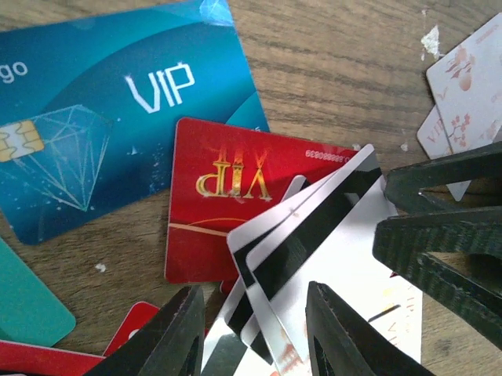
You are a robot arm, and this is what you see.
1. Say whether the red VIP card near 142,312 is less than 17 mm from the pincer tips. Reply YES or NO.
NO
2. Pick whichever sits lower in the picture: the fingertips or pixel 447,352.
pixel 447,352
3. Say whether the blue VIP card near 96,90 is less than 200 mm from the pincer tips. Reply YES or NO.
YES
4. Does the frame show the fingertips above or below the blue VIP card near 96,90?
below
